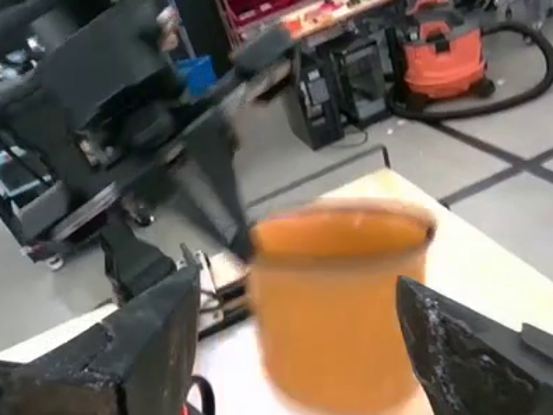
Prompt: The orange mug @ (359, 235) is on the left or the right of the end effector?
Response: The answer is right.

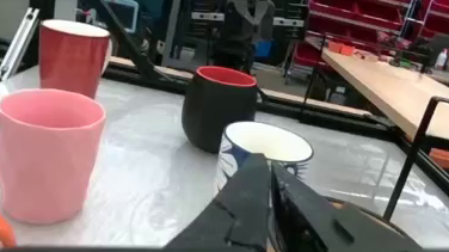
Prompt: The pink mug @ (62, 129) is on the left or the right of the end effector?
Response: The answer is left.

